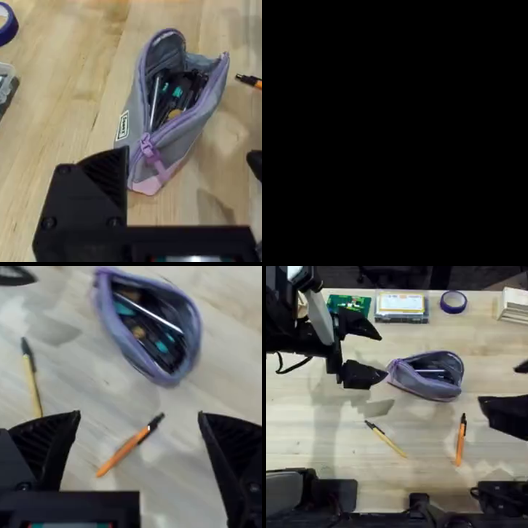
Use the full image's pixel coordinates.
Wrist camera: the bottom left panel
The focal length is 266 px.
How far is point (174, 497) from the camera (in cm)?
41.5
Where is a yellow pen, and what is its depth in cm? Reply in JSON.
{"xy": [31, 375], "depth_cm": 45.5}
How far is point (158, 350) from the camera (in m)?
0.43
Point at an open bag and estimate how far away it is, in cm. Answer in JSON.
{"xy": [148, 328], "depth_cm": 43.9}
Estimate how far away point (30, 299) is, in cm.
48.4
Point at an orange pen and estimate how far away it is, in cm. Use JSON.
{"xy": [129, 444], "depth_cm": 42.6}
